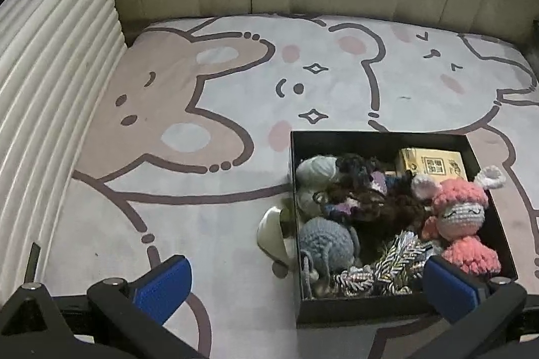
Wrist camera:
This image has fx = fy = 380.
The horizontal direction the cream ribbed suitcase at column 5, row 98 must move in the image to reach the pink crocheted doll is right.
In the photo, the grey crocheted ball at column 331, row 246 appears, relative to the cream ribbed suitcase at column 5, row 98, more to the right.
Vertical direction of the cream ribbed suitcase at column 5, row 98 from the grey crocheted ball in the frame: up
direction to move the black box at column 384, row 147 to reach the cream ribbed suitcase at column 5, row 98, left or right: left
